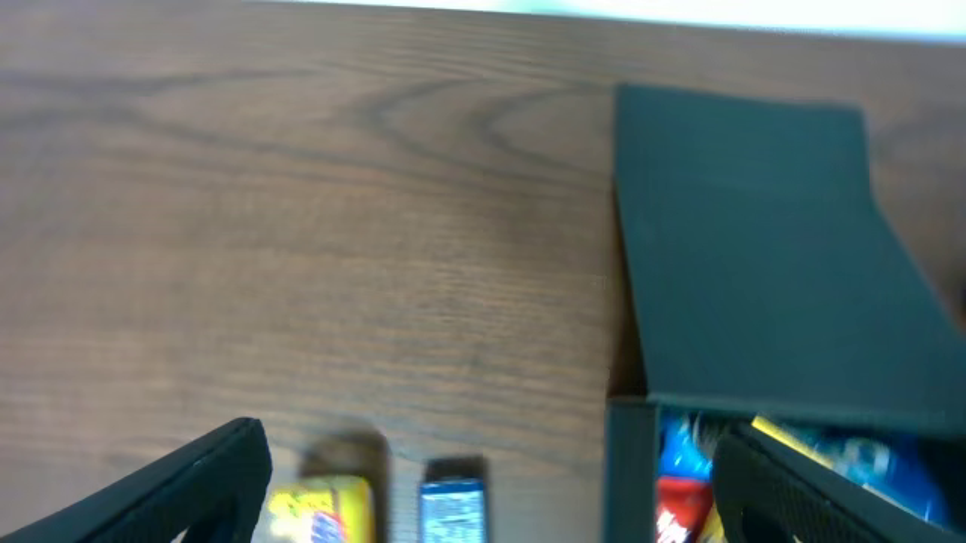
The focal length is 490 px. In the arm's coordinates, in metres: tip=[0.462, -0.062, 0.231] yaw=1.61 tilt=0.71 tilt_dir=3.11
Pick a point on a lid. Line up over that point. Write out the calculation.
Lid: pixel (796, 325)
Spot straight below the gripper: (463, 412)
Error right in the image ≈ 0.196 m
Error up in the image ≈ 0.052 m
Image right, in the arm's axes = (cos(yaw), sin(yaw)) = (cos(1.61), sin(1.61)) = (-0.039, 0.999)
Image up, in the arm's axes = (-sin(yaw), cos(yaw)) = (-0.999, -0.039)
Move = error right × image right + error up × image up = 0.196 × (-0.039, 0.999) + 0.052 × (-0.999, -0.039) = (-0.060, 0.194) m
Target = tip + move = (0.462, -0.062) + (-0.060, 0.194) = (0.402, 0.132) m
Length of the move = √((-0.060)² + 0.194²) = 0.203 m
Lined up already (within 0.02 m)? 0.203 ≥ 0.02, so no
